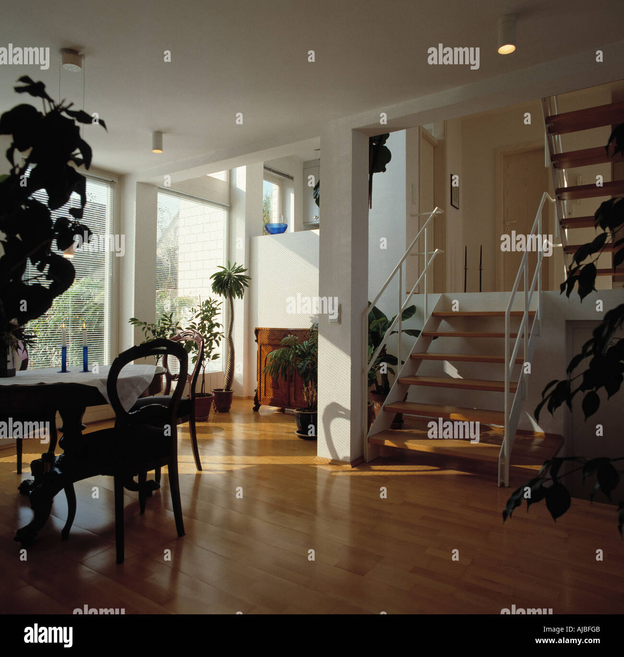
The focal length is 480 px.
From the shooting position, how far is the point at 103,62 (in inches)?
117

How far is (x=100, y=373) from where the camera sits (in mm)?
3016

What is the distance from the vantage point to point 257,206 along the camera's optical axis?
6.75 metres

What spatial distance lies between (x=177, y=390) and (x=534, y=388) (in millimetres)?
3116

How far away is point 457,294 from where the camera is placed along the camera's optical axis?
4.83 m

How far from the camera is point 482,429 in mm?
4242

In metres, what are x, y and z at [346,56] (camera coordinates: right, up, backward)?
(0.21, 1.61, -2.86)

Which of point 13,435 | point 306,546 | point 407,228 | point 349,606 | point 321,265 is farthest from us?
point 407,228

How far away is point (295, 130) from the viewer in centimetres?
400

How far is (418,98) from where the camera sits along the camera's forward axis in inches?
133

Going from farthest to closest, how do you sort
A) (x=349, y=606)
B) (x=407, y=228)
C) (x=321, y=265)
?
(x=407, y=228)
(x=321, y=265)
(x=349, y=606)

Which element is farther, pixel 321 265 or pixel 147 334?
pixel 147 334

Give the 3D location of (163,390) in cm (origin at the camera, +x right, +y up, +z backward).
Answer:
(-170, -71, -555)

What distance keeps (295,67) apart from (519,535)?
2970 mm

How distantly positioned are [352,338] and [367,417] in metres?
0.77

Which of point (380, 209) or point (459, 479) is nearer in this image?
point (459, 479)

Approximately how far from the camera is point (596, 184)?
360cm

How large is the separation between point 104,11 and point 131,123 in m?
1.50

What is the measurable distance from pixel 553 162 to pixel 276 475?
325cm

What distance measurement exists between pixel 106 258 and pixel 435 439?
394cm

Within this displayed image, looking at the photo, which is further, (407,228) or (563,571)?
(407,228)

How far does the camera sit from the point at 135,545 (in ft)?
7.86

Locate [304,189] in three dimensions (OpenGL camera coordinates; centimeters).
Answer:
(-13, 230, -796)
